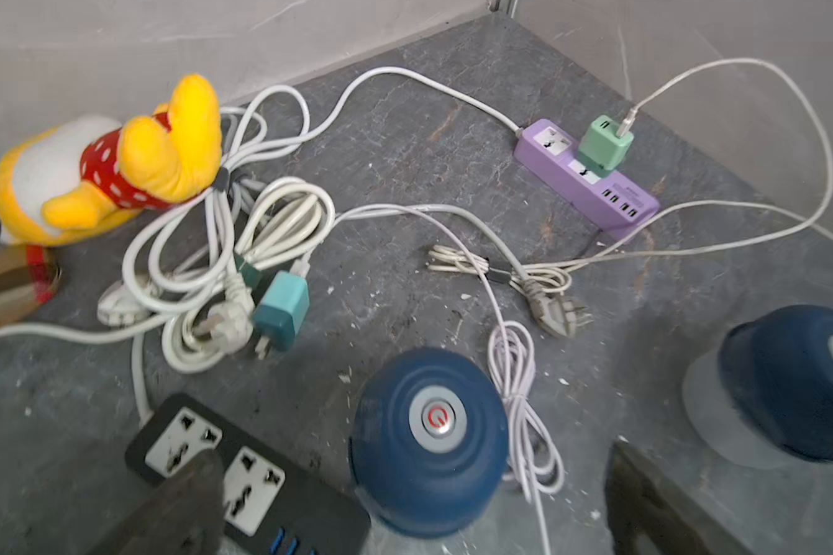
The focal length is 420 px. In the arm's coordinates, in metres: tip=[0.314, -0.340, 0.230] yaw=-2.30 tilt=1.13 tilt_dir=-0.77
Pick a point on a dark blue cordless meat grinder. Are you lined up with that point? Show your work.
Dark blue cordless meat grinder: at (428, 441)
Where the gripper would land, going straight down: (387, 547)
Offset right in the image ≈ 0.016 m
Offset up in the image ≈ 0.033 m
Image right, in the arm's axes = (cos(yaw), sin(yaw)) = (cos(-2.30), sin(-2.30)) = (-0.666, -0.746)
Image up, in the arm's axes = (-sin(yaw), cos(yaw)) = (0.746, -0.666)
Move = offset right · image right + offset up · image up = 0.016 · (-0.666, -0.746) + 0.033 · (0.746, -0.666) = (0.014, -0.034) m
Goal = tip + move = (0.314, -0.340) + (0.014, -0.034) = (0.328, -0.374) m
Distance to move = √(0.014² + (-0.034)²) = 0.037 m
Lined up (within 0.02 m)? 0.037 ≥ 0.02, so no
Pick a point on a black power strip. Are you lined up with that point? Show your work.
Black power strip: at (246, 495)
Where the gripper would land, going straight down: (387, 547)
Offset right in the image ≈ -0.088 m
Offset up in the image ≈ 0.022 m
Image right, in the arm's axes = (cos(yaw), sin(yaw)) = (cos(-2.30), sin(-2.30)) = (-0.666, -0.746)
Image up, in the arm's axes = (-sin(yaw), cos(yaw)) = (0.746, -0.666)
Move = offset right · image right + offset up · image up = -0.088 · (-0.666, -0.746) + 0.022 · (0.746, -0.666) = (0.075, 0.051) m
Goal = tip + move = (0.314, -0.340) + (0.075, 0.051) = (0.389, -0.289) m
Distance to move = √(0.075² + 0.051²) = 0.091 m
Lined up (within 0.02 m)? 0.091 ≥ 0.02, so no
